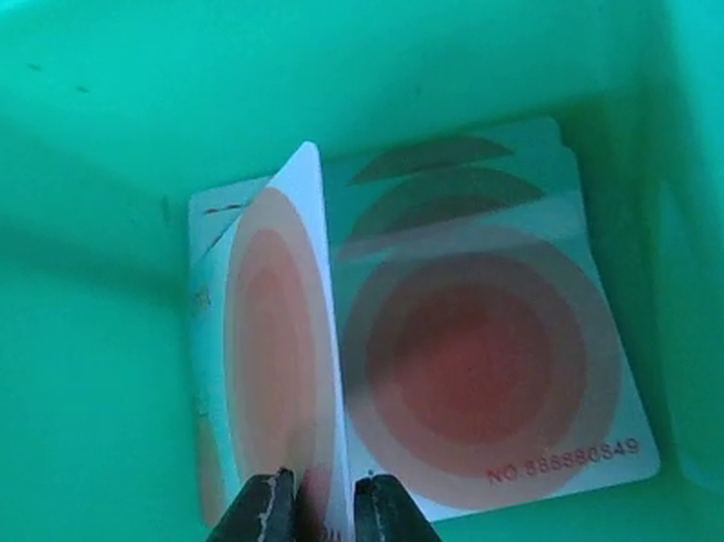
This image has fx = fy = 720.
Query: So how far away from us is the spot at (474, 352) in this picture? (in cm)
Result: The camera is 13.7 cm from the spot at (474, 352).
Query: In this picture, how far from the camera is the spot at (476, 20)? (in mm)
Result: About 113 mm from the camera.
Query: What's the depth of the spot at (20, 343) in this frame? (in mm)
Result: Estimated at 113 mm.
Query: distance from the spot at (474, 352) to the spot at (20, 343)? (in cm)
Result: About 8.0 cm apart.
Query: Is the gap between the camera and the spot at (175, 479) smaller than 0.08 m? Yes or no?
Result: no
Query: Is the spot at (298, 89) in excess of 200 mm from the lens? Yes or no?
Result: no
